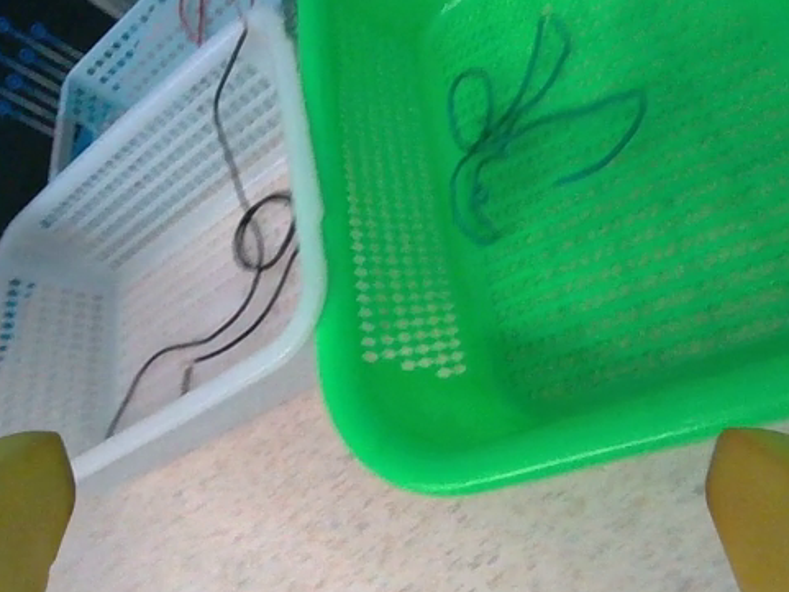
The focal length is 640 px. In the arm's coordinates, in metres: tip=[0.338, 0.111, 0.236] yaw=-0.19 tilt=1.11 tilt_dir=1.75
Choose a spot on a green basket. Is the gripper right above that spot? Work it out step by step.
Green basket: pixel (599, 54)
Spot straight below the gripper: (724, 549)
Gap right in the image ~ 0.001 m
Gap up in the image ~ 0.257 m
Image right, in the arm's axes = (cos(yaw), sin(yaw)) = (cos(-0.19), sin(-0.19)) = (0.982, -0.189)
Image up, in the arm's axes = (-sin(yaw), cos(yaw)) = (0.189, 0.982)
Move = gap right * image right + gap up * image up = 0.001 * (0.982, -0.189) + 0.257 * (0.189, 0.982) = (0.050, 0.252) m
Target = tip + move = (0.338, 0.111) + (0.050, 0.252) = (0.388, 0.363) m
Distance to move = sqrt(0.050**2 + 0.252**2) = 0.257 m
Lined up (within 0.02 m)? 0.257 >= 0.02, so no
